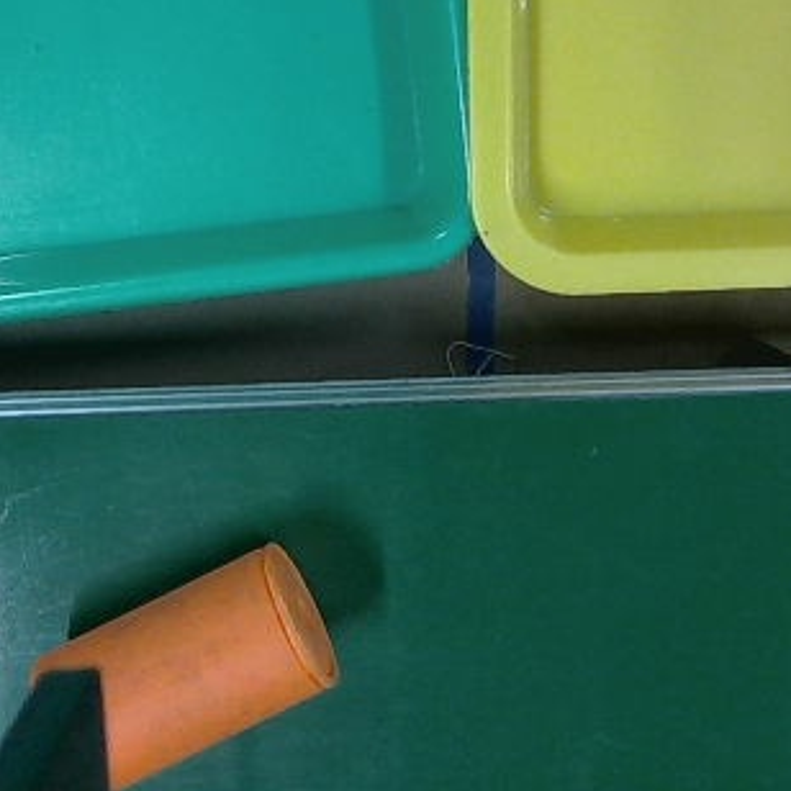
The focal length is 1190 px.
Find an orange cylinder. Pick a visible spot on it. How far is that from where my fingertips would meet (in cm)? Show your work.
Where the fingertips would meet: at (462, 698), depth ≈ 16.0 cm
Orange cylinder: at (227, 651), depth ≈ 34.9 cm
Ahead = object depth − fingertip depth = 34.9 − 16.0 = 18.9 cm
Right of the fingertips ≈ -5.6 cm
Down from the fingertips ≈ 5.7 cm
Straight-line distance = √(ahead² + right² + down²) = √(18.9² + (-5.6)² + 5.7²) = 20.5 cm
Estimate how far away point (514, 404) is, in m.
0.369
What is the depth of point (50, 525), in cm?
36.6
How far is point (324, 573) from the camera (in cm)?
37.4
